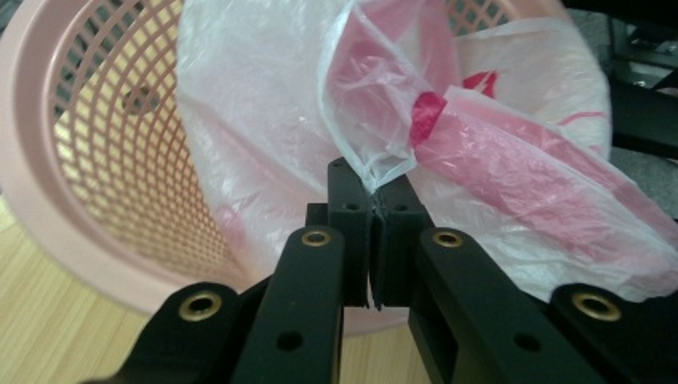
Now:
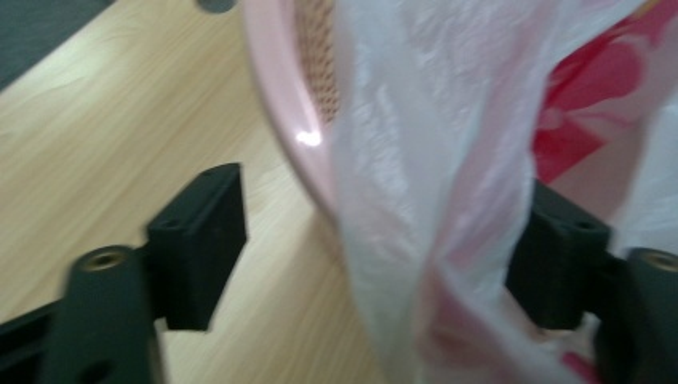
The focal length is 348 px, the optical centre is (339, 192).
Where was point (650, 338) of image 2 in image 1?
on the gripper
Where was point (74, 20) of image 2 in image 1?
hidden
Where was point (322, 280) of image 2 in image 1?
hidden
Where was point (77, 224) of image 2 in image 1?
[54, 351]
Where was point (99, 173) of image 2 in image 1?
[66, 296]
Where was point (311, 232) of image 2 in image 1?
hidden
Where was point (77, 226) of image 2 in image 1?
[54, 353]
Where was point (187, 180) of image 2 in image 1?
hidden
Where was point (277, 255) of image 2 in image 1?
hidden
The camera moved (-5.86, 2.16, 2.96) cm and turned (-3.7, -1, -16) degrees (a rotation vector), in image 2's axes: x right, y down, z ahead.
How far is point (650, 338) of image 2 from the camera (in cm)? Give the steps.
In image 1: it moves with the camera, so can't triangulate
Depth by eye ≈ 5.4 cm
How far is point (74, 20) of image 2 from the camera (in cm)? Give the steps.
In image 1: hidden, so can't triangulate
Depth by eye ≈ 111.3 cm
